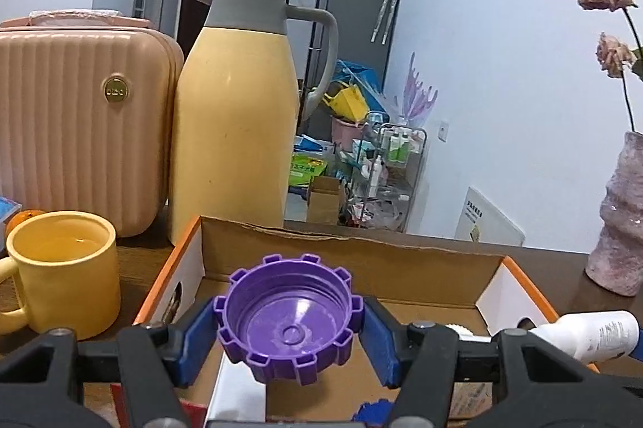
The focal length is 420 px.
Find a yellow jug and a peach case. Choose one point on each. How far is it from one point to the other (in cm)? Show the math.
Yellow jug: pixel (235, 110), depth ~ 40.9 cm
Peach case: pixel (55, 132), depth ~ 39.7 cm
Offset in the image plane ~ 19.7 cm
Depth offset = 40.9 - 39.7 = 1.2 cm
Straight-line distance = sqrt(offset in the image plane**2 + depth offset**2) = sqrt(19.7**2 + 1.2**2) = 19.7 cm
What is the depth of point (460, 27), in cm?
167.8
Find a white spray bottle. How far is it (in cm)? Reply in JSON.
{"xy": [590, 335], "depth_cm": 16.2}
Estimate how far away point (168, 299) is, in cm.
30.0
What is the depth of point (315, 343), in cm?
14.5
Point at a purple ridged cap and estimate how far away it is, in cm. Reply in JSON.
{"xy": [289, 321], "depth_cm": 15.2}
